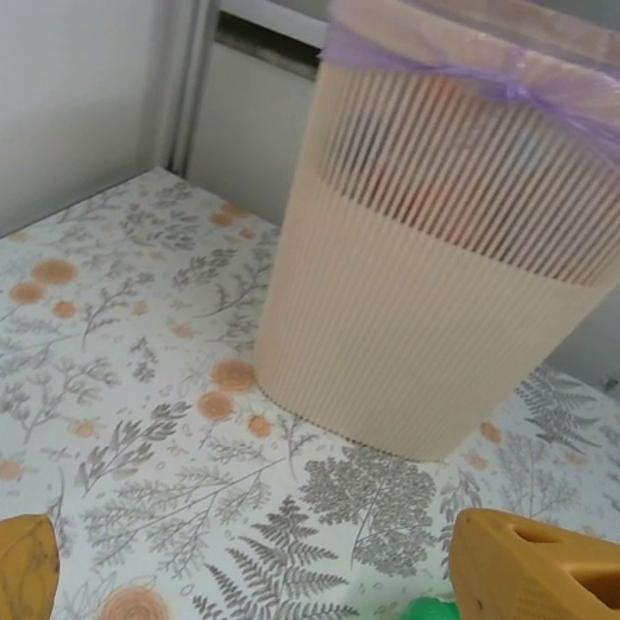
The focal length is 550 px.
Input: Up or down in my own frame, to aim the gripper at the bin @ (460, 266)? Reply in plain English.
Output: Move the gripper down.
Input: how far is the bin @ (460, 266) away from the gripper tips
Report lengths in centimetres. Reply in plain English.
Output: Roughly 27.5 centimeters.
